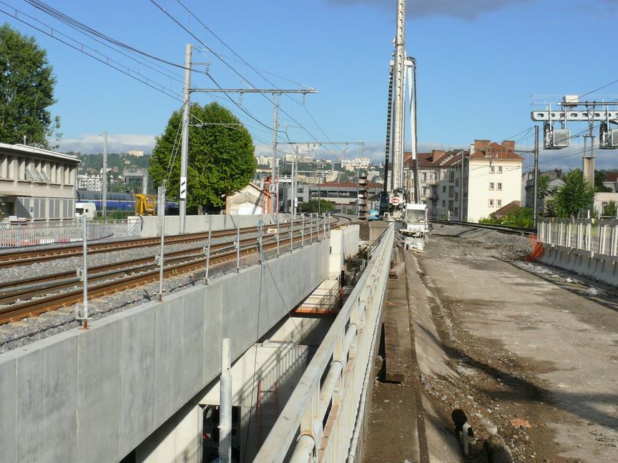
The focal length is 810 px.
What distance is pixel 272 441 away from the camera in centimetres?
265

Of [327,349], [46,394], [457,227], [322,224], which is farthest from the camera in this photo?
[457,227]

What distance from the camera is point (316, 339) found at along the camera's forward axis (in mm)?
32888

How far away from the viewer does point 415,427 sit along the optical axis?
8714 millimetres

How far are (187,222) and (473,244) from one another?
25719 mm

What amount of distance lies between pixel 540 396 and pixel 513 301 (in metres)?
13.5

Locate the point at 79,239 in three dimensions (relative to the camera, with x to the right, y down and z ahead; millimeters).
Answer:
(-7175, 259, 25451)

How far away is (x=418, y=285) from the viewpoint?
29.5 m

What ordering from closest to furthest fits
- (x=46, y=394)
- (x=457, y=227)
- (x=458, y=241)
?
(x=46, y=394) < (x=458, y=241) < (x=457, y=227)

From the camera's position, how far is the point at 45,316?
33.1ft

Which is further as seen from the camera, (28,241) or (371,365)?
(28,241)

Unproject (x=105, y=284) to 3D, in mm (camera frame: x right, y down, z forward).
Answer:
(-3171, 832, 12698)

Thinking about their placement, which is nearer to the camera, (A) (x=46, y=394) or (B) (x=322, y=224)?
(A) (x=46, y=394)

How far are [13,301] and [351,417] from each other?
6.22 meters

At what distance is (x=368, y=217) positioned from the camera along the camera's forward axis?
224ft

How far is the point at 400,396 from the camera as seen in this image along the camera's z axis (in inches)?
398

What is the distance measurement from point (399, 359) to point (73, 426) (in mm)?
5046

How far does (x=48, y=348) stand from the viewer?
7009 mm

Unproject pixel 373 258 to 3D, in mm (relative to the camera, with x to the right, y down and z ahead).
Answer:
(1080, 448, 13540)

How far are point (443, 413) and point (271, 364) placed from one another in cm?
1322

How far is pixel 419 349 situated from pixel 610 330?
7475mm

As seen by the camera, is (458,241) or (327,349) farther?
(458,241)

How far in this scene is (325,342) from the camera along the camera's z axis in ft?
15.1
